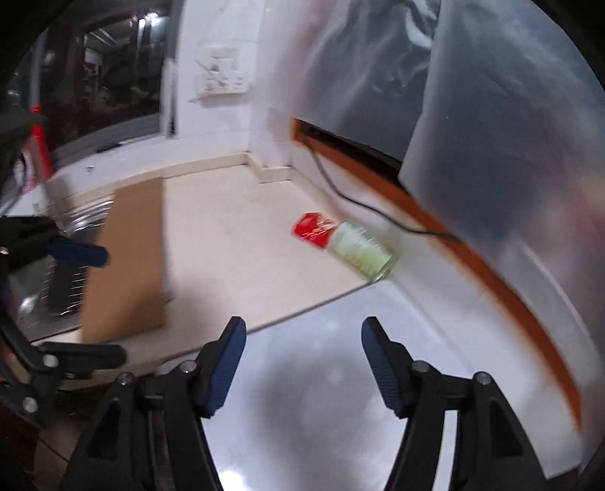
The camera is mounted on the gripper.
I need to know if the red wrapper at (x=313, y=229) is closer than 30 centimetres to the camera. No.
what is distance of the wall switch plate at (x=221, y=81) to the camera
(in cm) 44 centimetres.
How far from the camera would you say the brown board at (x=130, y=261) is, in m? 0.32 metres.
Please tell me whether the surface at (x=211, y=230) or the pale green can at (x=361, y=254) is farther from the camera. The surface at (x=211, y=230).
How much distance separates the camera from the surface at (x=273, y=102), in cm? 40 centimetres.
